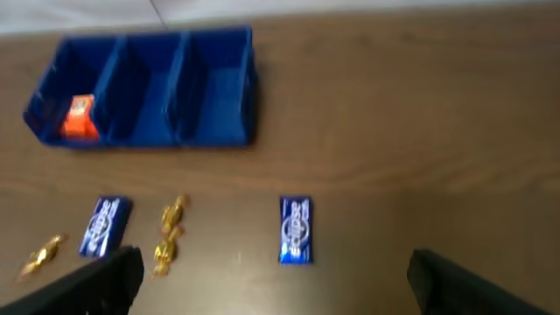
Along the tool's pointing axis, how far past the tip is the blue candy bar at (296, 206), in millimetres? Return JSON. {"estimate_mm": 200}
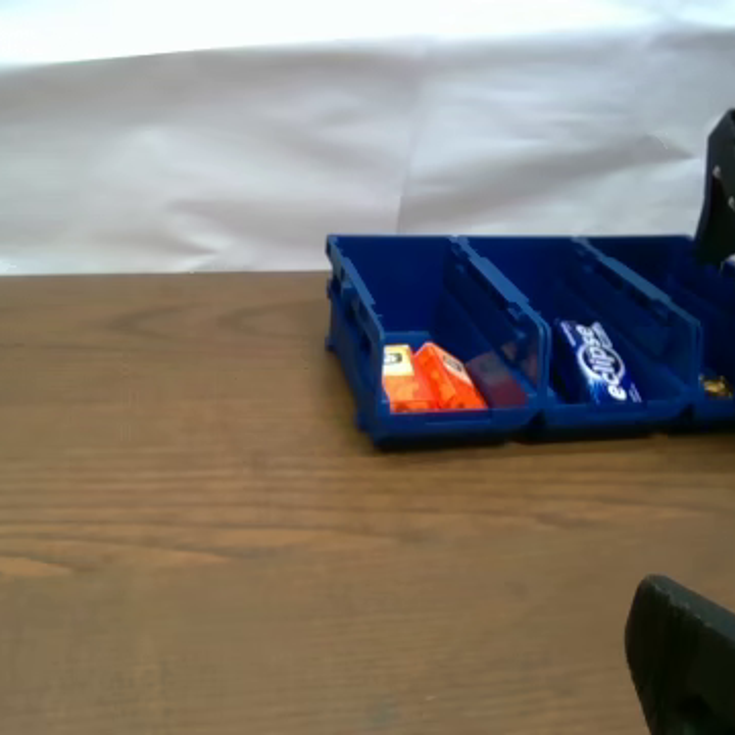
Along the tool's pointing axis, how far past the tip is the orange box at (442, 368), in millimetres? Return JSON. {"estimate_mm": 310}
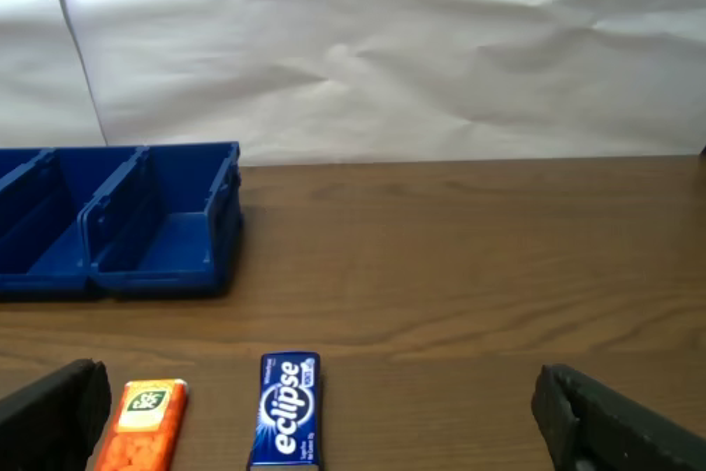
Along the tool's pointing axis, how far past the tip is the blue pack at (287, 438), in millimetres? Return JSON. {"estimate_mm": 88}
